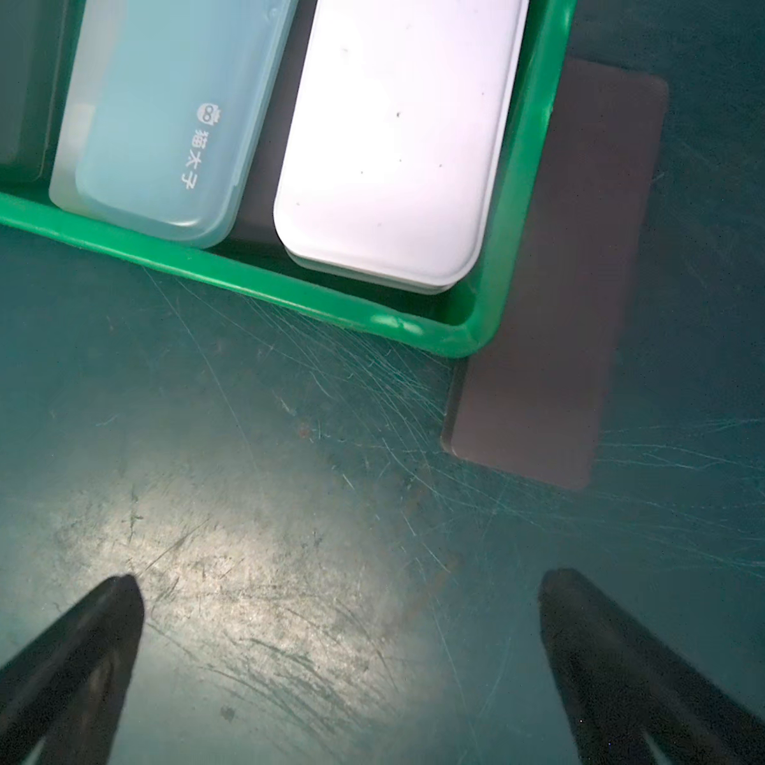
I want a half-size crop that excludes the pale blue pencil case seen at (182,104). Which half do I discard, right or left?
Left.

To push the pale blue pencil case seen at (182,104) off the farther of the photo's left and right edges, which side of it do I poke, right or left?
Left.

